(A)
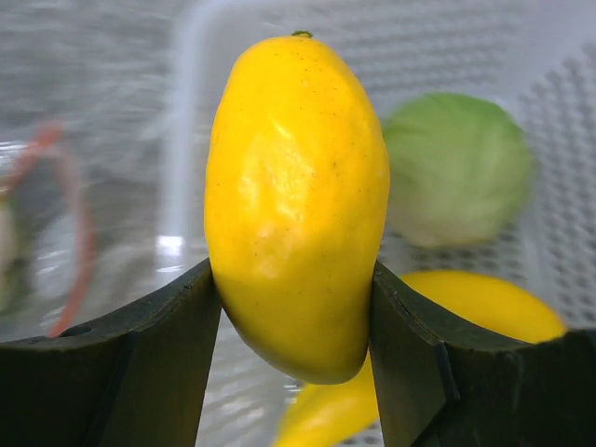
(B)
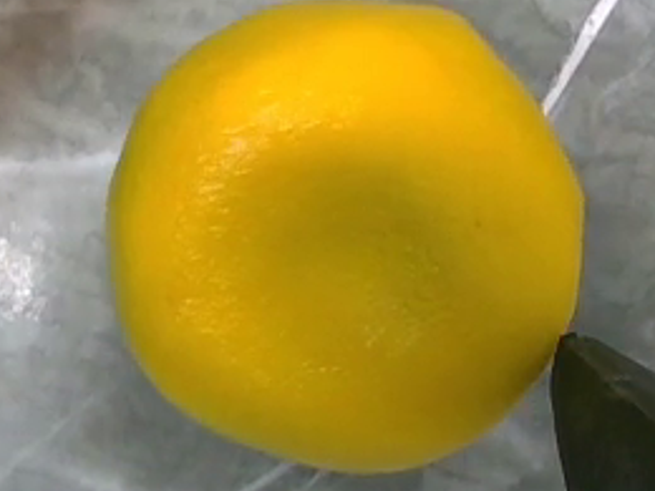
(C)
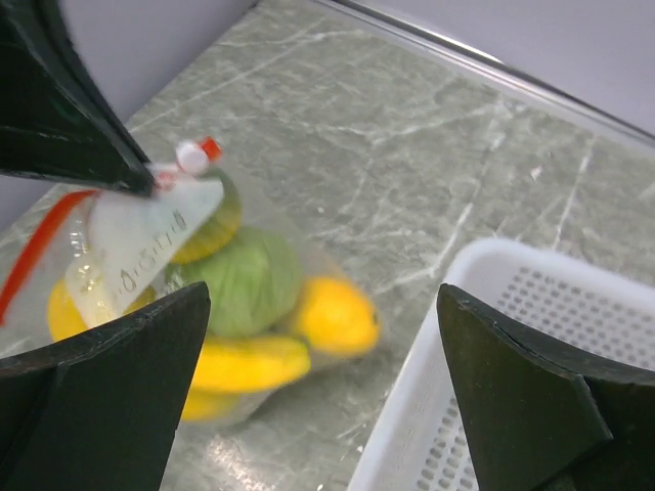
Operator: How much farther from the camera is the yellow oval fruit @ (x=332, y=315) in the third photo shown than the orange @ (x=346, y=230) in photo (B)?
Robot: 5.8 inches
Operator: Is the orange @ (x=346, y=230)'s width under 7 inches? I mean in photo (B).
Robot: Yes
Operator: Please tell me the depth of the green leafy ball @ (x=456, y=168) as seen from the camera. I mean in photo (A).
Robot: Approximately 8.2 inches
